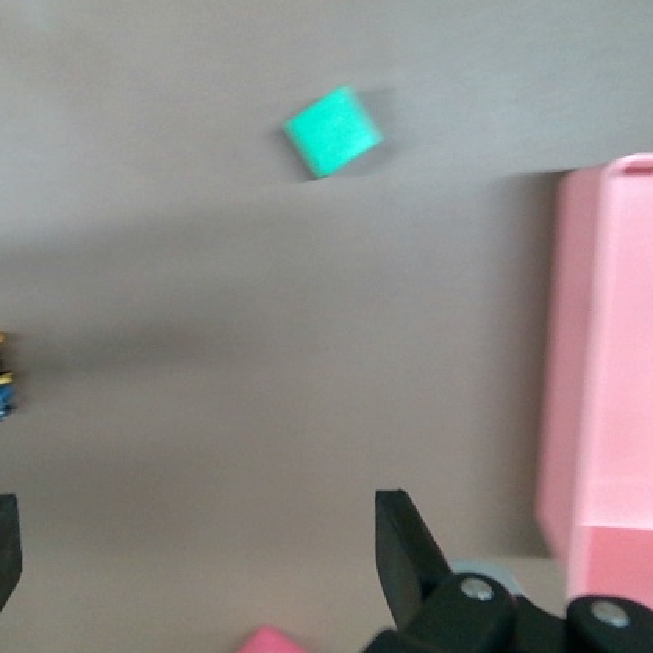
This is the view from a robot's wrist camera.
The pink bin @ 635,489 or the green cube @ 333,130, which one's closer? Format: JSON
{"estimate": "green cube"}

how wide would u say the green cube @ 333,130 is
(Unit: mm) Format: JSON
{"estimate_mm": 55}

